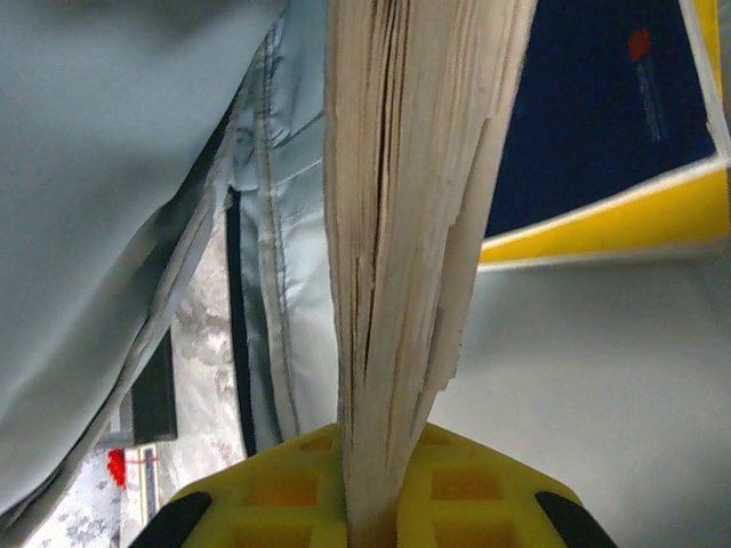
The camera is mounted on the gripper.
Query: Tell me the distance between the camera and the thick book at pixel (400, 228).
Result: about 5.6 cm
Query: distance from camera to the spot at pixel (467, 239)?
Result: about 6.0 cm
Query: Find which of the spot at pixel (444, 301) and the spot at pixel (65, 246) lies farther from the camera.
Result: the spot at pixel (65, 246)
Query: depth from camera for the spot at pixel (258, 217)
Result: about 27.8 cm
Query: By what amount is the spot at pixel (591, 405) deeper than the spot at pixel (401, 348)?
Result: about 10.6 cm
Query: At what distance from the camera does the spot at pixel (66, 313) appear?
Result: about 12.9 cm
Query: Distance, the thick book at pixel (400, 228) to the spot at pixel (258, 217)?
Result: about 23.5 cm
